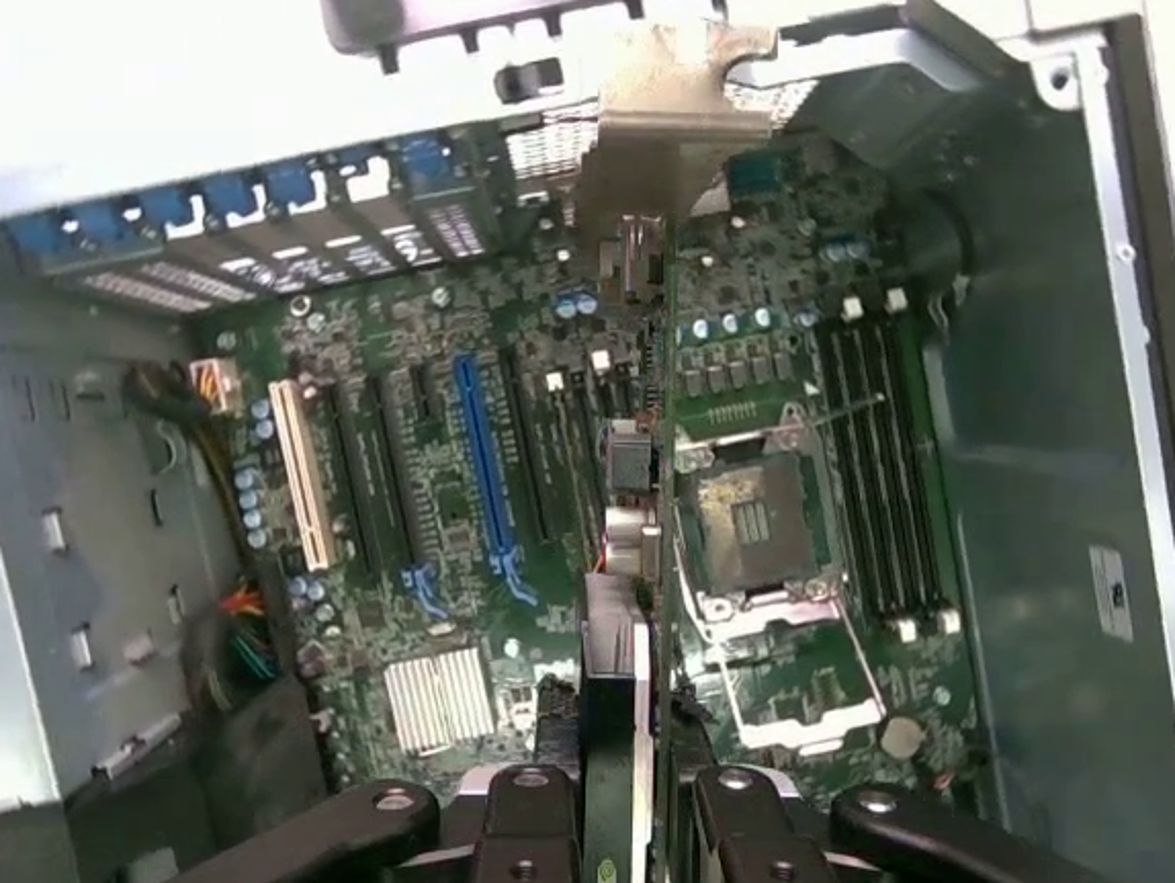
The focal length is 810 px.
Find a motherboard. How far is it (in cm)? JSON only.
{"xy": [424, 421], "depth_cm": 36.8}
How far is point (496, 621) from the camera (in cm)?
37.5
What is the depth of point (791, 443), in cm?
36.7
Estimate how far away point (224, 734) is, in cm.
28.5
